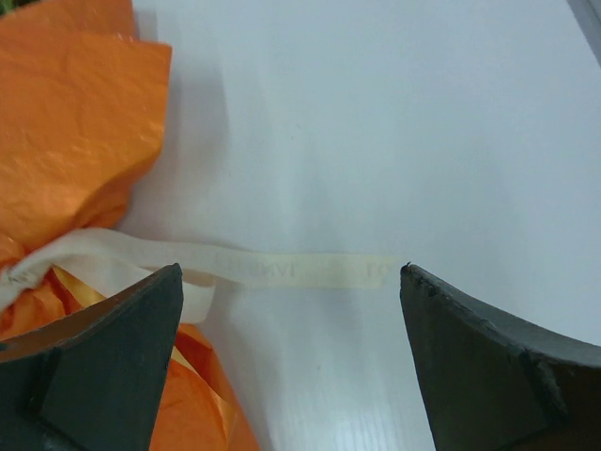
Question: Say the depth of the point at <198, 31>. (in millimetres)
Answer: ~345mm

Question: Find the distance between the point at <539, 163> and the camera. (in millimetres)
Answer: ~305mm

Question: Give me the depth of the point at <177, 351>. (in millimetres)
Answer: ~241mm

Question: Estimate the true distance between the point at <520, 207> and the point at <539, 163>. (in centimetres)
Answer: ~4.0cm

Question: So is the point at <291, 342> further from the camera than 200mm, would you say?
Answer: Yes

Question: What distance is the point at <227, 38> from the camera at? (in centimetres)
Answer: ~34.2cm

